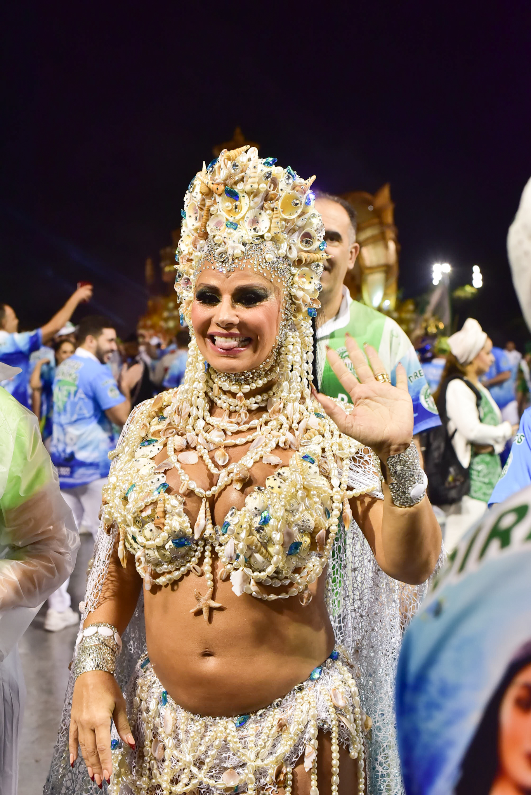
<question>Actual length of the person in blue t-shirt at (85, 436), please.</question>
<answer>The true length of the person in blue t-shirt at (85, 436), not its pixel size, is 1.43 meters.</answer>
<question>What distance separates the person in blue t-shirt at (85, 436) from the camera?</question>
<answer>The person in blue t-shirt at (85, 436) sits 4.49 meters from the camera.</answer>
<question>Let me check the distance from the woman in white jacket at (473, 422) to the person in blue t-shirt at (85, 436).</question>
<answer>From the woman in white jacket at (473, 422) to the person in blue t-shirt at (85, 436) it is 1.74 meters.</answer>
